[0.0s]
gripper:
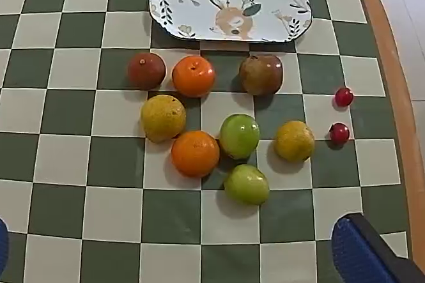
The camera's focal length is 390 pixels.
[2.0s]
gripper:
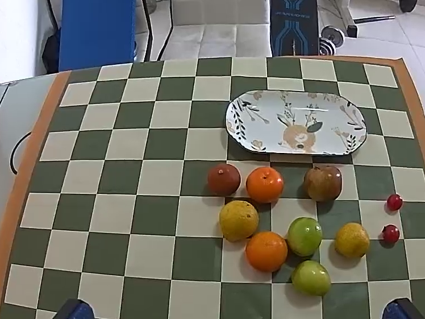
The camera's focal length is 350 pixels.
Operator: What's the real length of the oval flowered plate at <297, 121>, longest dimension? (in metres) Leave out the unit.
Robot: 0.281
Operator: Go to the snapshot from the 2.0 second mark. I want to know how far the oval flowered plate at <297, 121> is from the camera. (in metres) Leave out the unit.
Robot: 0.670
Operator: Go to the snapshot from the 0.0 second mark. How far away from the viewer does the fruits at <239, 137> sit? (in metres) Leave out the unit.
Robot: 0.511
